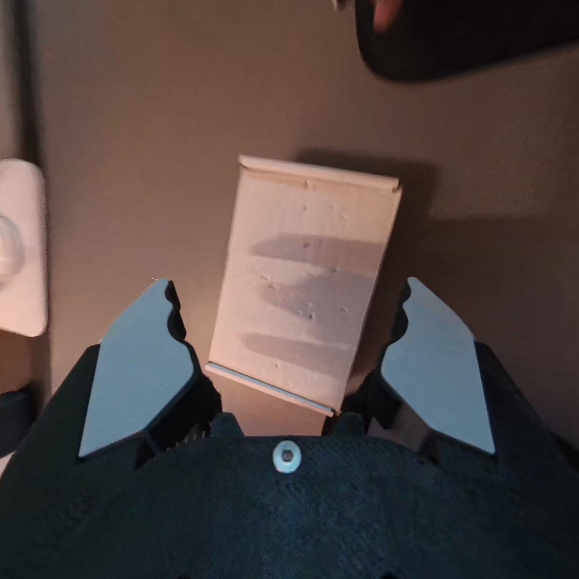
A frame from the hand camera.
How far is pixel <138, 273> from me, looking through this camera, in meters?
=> 0.27 meters
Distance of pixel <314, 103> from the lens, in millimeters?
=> 200 millimeters
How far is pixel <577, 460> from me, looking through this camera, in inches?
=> 6 inches
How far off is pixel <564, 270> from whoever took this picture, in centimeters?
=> 16 centimeters
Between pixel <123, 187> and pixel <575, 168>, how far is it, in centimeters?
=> 38 centimeters
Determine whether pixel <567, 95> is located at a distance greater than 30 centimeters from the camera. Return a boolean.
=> False
